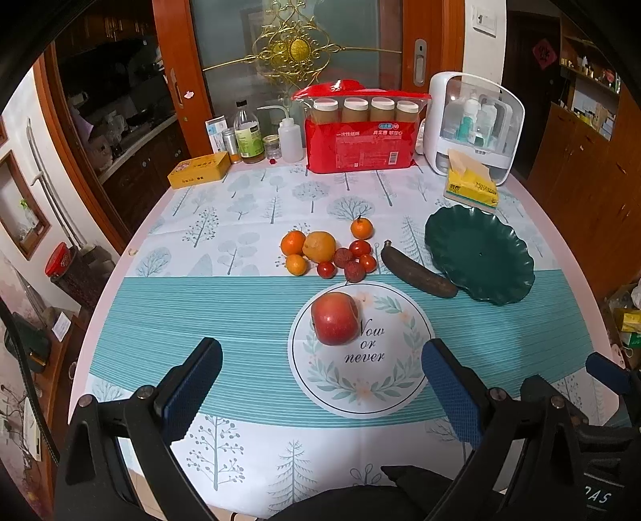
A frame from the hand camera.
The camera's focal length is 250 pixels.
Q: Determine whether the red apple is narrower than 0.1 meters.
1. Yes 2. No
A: 1
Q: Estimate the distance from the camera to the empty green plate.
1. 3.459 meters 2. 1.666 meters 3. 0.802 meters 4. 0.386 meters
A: 4
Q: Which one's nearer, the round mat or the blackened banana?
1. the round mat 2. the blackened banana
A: 1
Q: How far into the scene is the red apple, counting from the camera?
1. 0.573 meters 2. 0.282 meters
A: 2
